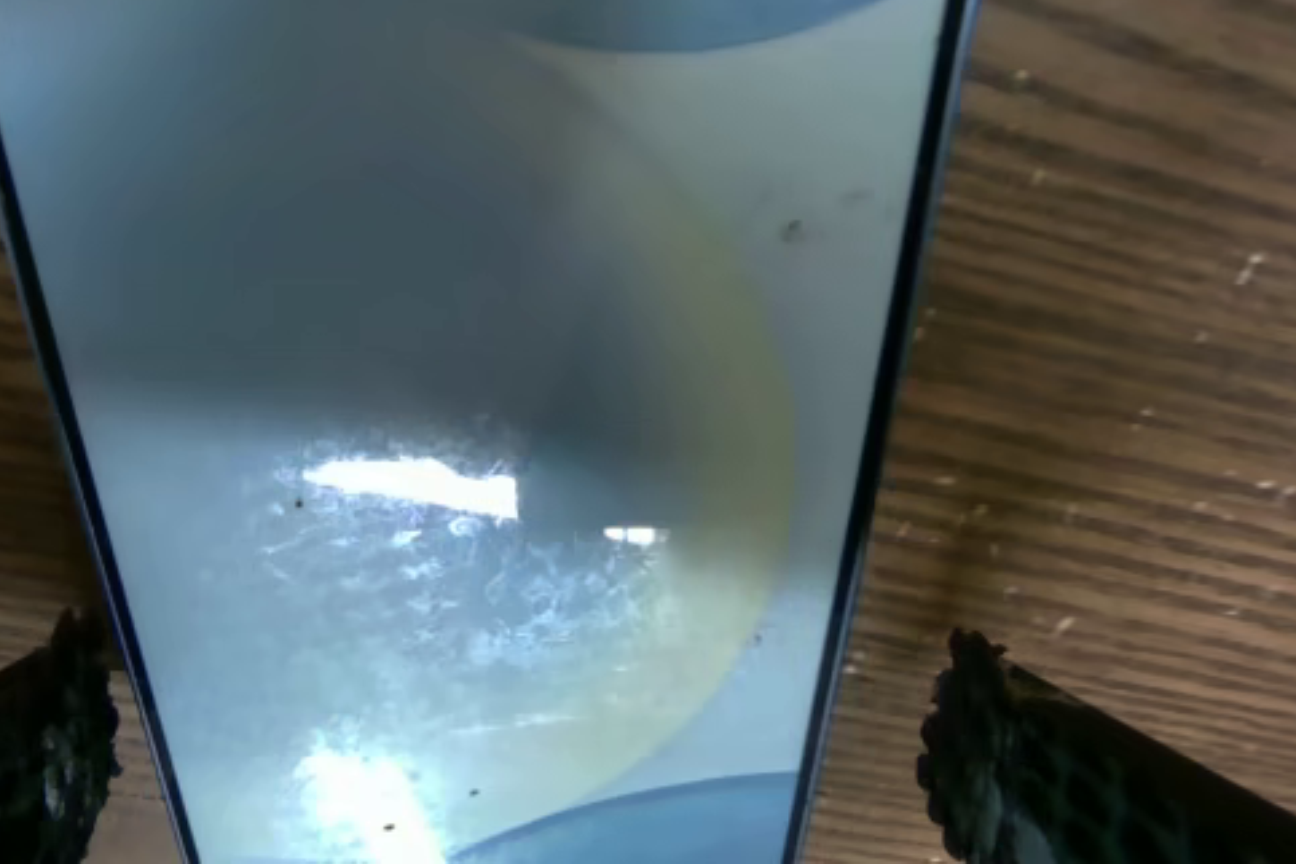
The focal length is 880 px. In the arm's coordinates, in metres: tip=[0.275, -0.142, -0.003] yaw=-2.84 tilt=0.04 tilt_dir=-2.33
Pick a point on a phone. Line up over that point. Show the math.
Phone: pixel (462, 167)
Spot straight below the gripper: (524, 670)
Gap right in the image ≈ -0.006 m
Gap up in the image ≈ 0.056 m
Image right, in the arm's axes = (cos(yaw), sin(yaw)) = (cos(-2.84), sin(-2.84)) = (-0.955, -0.297)
Image up, in the arm's axes = (-sin(yaw), cos(yaw)) = (0.297, -0.955)
Move = gap right · image right + gap up · image up = -0.006 · (-0.955, -0.297) + 0.056 · (0.297, -0.955) = (0.022, -0.052) m
Goal = tip + move = (0.275, -0.142) + (0.022, -0.052) = (0.297, -0.194) m
Length of the move = √(0.022² + (-0.052)²) = 0.056 m
Lined up already (within 0.02 m)? 0.056 ≥ 0.02, so no
